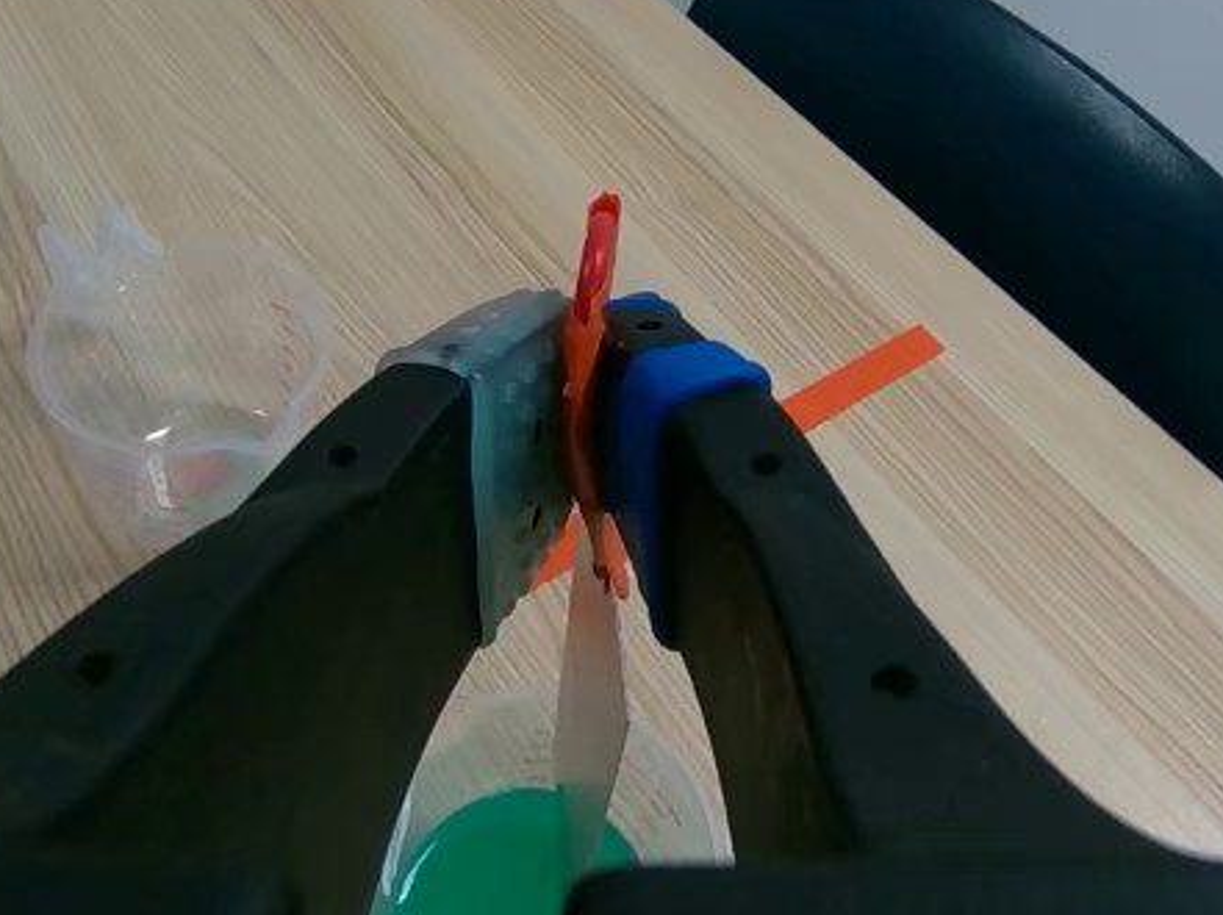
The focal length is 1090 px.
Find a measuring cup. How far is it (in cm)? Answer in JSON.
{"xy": [176, 356], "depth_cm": 44.3}
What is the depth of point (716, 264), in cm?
54.8
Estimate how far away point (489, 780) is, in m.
0.358
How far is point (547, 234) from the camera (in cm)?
54.1
